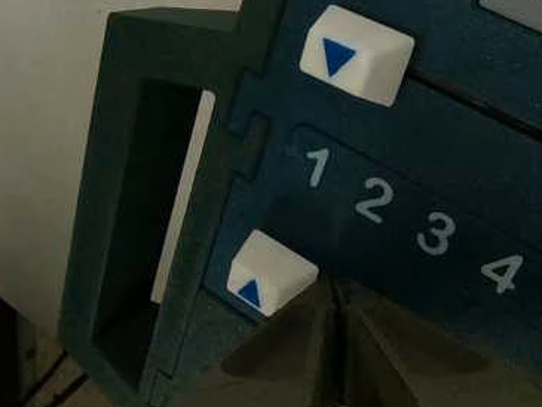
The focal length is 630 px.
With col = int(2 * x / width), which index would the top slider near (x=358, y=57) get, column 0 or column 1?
column 1
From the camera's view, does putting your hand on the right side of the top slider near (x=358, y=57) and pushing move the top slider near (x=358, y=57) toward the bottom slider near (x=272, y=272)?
yes
